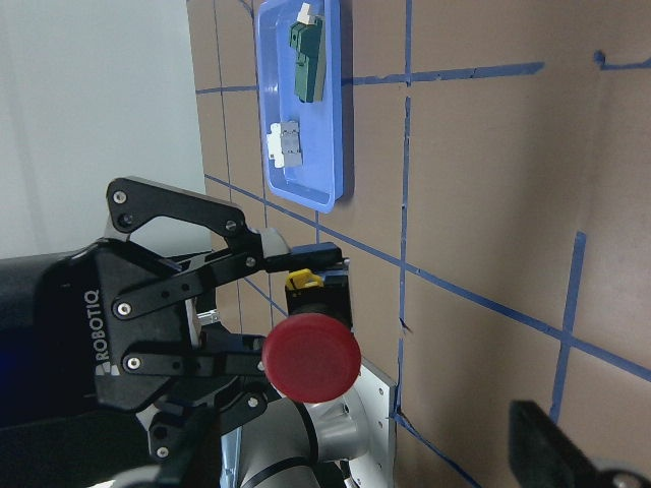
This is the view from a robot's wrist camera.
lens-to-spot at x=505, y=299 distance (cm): 49.4
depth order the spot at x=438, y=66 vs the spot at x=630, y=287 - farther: spot at x=438, y=66
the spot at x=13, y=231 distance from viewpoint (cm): 157.3
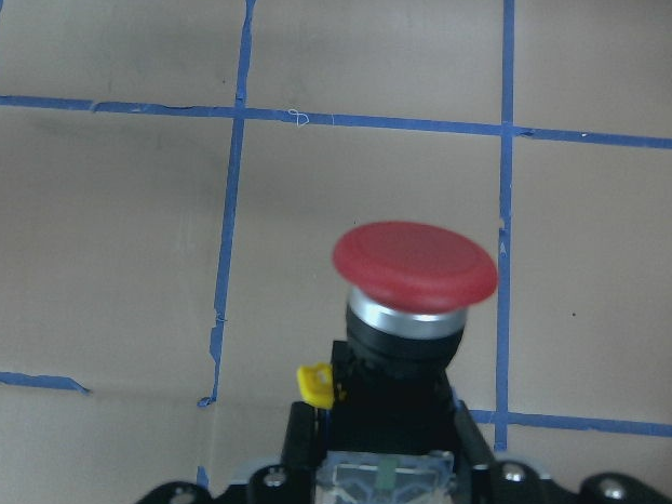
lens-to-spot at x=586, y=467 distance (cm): 40.2
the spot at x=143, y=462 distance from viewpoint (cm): 40.7
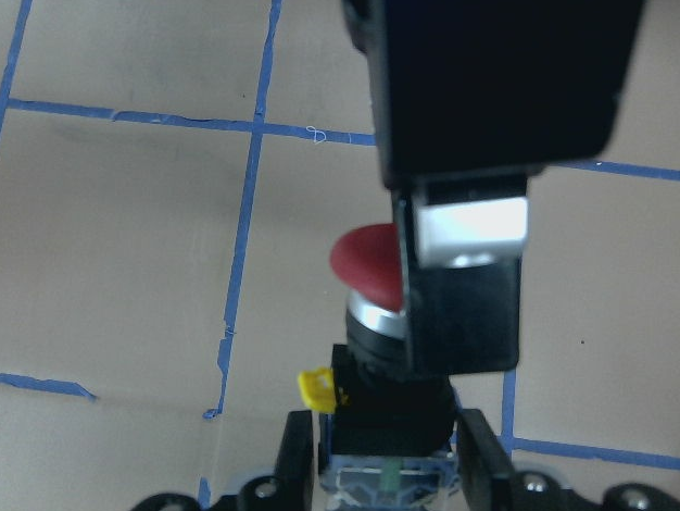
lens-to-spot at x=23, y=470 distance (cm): 41.0
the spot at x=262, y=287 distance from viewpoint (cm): 43.4
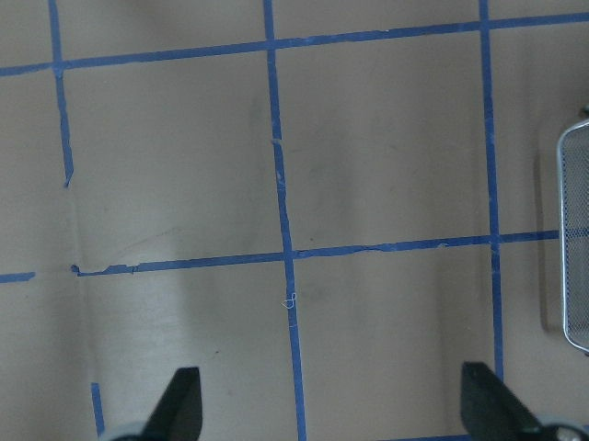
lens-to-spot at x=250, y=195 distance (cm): 49.6
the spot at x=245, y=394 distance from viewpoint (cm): 51.6
